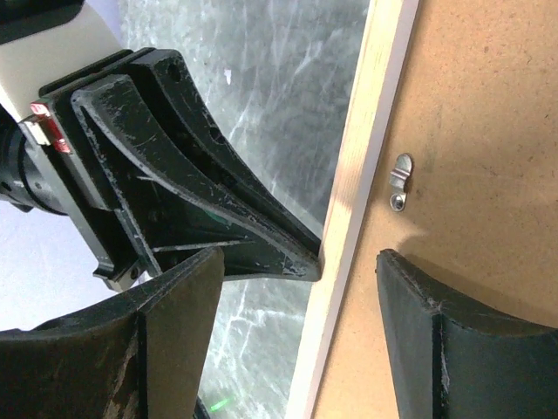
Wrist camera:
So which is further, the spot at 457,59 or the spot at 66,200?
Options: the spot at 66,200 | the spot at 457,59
the spot at 66,200
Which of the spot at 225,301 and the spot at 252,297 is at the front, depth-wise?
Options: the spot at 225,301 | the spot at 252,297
the spot at 252,297
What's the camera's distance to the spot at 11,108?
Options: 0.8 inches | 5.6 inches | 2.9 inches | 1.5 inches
5.6 inches
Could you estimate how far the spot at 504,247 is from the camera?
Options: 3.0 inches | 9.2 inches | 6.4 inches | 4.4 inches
4.4 inches
